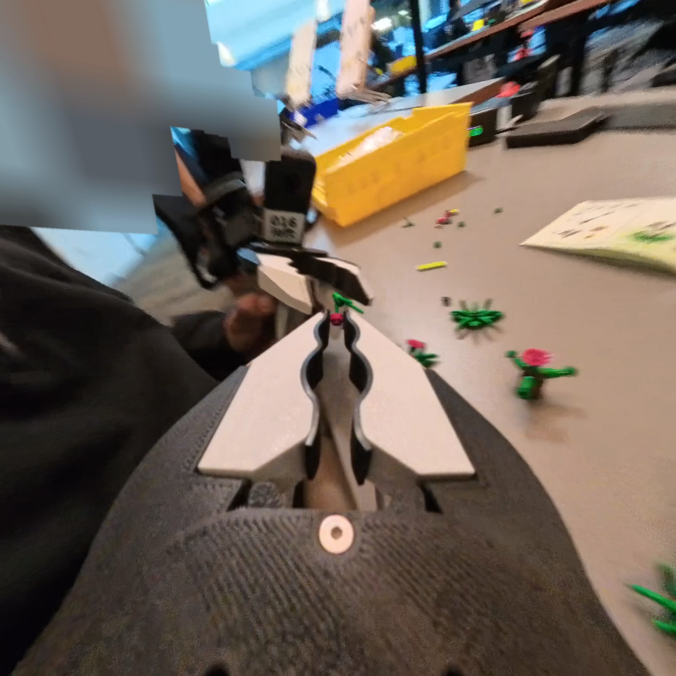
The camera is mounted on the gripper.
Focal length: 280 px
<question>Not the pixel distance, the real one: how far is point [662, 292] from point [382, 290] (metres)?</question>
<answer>~0.242 m</answer>
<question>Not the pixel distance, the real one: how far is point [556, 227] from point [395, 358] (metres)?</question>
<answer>~0.347 m</answer>
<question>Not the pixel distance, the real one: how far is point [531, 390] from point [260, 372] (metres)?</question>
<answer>~0.180 m</answer>
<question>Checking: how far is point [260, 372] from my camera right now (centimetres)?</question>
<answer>Looks like 9.2 cm.</answer>
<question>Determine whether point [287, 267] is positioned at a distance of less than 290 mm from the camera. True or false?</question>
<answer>true</answer>
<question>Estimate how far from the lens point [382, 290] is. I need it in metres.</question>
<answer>Estimated at 0.359 m.</answer>
